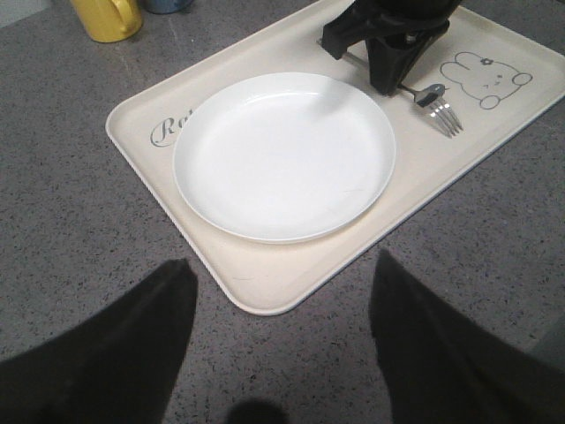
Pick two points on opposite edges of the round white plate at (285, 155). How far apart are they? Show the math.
Real size ≈ 18.3 cm
Opposite edges: (174, 157), (395, 157)
Size in the image = 395 - 174 = 221 px
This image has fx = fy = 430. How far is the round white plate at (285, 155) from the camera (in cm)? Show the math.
Distance = focal length · real size / size in the image = 430 · 18.3 / 221 = 35.6 cm
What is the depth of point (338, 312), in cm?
29.4
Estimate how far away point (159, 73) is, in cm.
46.8
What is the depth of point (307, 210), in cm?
34.0
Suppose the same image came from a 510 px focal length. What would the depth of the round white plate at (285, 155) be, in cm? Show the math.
Distance = focal length · real size / size in the image = 510 · 18.3 / 221 = 42.2 cm
